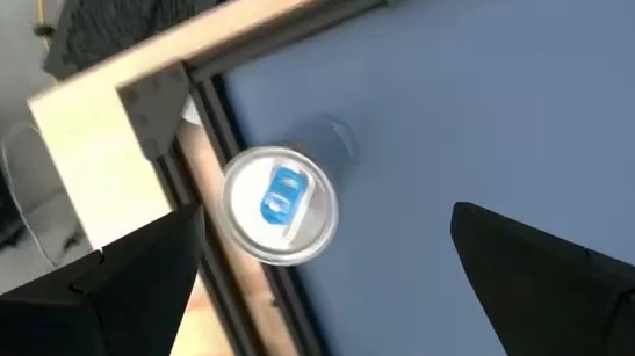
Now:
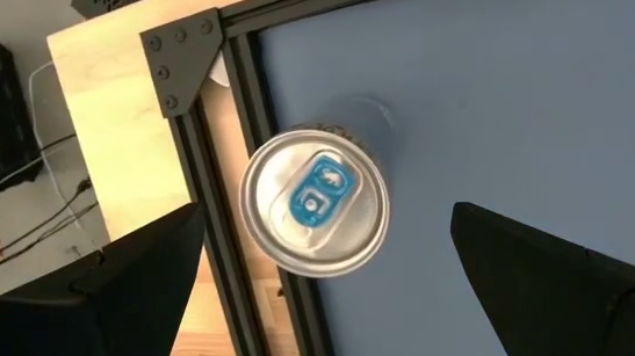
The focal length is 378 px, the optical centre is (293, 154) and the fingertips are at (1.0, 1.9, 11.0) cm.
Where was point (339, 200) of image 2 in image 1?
[297, 200]
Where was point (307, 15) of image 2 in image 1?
[259, 55]
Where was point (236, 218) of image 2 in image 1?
[221, 235]
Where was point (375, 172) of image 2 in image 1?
[323, 176]
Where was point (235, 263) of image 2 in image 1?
[228, 284]
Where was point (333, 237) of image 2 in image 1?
[297, 231]
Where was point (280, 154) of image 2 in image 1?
[247, 169]
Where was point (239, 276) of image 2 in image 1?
[234, 296]
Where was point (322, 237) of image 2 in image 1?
[287, 232]
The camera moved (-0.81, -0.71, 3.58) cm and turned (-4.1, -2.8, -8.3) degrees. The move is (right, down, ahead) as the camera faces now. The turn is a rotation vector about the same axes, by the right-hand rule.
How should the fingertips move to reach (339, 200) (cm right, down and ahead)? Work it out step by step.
Match in image 1: (297, 200)
Lens distortion: small
Corrected for the turn = (297, 200) rotated by (4.1, 2.8, 8.3) degrees = (311, 174)
Shift in x = 311 - 339 = -28 px
Pixels from centre = 311 - 293 = 18 px
Depth = (focal length × move right - pixels from centre × move ahead) / shift = (378 × (-0.81) - 18 × 3.58) / (-28) = (-306.18 - 64.44) / (-28) = -370.62 / (-28) = 13.2 cm
Right of the camera = (x - centre x) × depth / focal length = (339 - 293) × 13.2 / 378 = 1.6 cm
Down from the camera = (y - centre y) × depth / focal length = (200 - 154) × 13.2 / 378 = 1.6 cm
Offset = (right, down, depth) - fingertips = (1.6, 1.6, 13.2) - (1.0, 1.9, 11.0) = (0.6, -0.3, 2.2) cm
Would the fingertips close on that exact spot? no
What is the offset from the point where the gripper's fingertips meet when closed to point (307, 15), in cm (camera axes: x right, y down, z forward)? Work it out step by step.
Match in image 1: (259, 55)
Lens distortion: small
Corrected for the turn = (259, 55) rotated by (4.1, 2.8, 8.3) degrees = (294, 23)
Shift in x = 294 - 307 = -13 px
Pixels from centre = 294 - 293 = 1 px
Depth = (focal length × move right - pixels from centre × move ahead) / shift = (378 × (-0.81) - 1 × 3.58) / (-13) = (-306.18 - 3.58) / (-13) = -309.76 / (-13) = 23.8 cm
Right of the camera = (x - centre x) × depth / focal length = (307 - 293) × 23.8 / 378 = 0.9 cm
Down from the camera = (y - centre y) × depth / focal length = (15 - 154) × 23.8 / 378 = -8.8 cm
Offset = (right, down, depth) - fingertips = (0.9, -8.8, 23.8) - (1.0, 1.9, 11.0) = (-0.1, -10.7, 12.8) cm
Would the fingertips close on that exact spot? no
